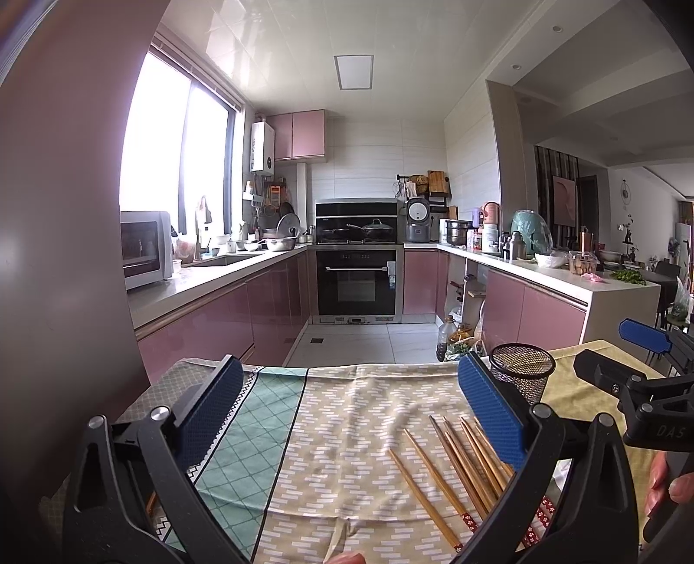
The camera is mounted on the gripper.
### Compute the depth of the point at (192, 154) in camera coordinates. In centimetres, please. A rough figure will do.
Approx. 162cm.

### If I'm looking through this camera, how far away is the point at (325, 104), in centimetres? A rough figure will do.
Approx. 239cm.

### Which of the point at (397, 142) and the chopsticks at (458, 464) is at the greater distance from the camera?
The point at (397, 142).

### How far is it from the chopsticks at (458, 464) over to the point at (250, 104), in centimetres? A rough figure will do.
Approx. 301cm.

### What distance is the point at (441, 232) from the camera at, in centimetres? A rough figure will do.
Approx. 253cm.

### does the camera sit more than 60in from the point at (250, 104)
Yes.

